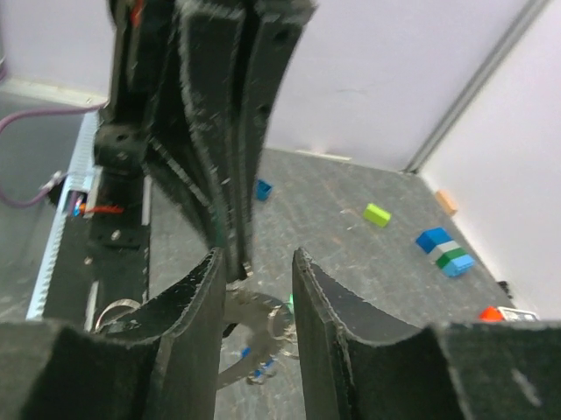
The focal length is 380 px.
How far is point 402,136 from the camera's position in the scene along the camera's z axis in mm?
1027

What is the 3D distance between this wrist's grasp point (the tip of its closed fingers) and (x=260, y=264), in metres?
0.451

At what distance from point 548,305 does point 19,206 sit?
0.925 meters

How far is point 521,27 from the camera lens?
0.844m

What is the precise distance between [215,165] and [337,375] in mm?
107

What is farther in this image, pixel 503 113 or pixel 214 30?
pixel 503 113

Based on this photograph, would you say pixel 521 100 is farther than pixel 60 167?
Yes

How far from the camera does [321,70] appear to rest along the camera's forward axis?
2.754 feet

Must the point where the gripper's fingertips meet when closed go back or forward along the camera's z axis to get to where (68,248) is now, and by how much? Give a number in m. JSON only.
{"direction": "forward", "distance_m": 0.333}

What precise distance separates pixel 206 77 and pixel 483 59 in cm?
96.6

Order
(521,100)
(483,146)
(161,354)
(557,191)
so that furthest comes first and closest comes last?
1. (483,146)
2. (521,100)
3. (557,191)
4. (161,354)

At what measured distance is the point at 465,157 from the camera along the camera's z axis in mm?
958

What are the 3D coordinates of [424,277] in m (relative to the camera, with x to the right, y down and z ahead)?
(0.271, 0.128, 0.727)

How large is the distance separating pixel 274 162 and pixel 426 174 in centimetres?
48.2

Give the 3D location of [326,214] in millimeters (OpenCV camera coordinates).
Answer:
(90, 10, 756)

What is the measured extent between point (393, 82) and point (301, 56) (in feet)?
0.784

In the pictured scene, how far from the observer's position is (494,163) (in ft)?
2.892

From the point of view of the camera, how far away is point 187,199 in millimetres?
192

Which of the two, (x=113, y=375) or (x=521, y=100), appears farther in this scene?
(x=521, y=100)

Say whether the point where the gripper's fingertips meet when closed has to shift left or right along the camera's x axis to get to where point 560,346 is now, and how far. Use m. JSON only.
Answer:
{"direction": "right", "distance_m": 0.033}

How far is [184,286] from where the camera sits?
3.94 inches

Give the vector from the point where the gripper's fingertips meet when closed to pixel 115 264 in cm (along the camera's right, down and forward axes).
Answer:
(-21.1, 5.6, 34.3)

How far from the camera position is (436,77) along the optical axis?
91.6 centimetres

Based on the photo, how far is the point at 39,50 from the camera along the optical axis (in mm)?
679

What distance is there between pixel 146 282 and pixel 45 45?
0.510 metres

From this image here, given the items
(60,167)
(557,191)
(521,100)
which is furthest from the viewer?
(521,100)

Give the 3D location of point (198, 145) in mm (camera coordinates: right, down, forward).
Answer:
(-34, -26, 154)
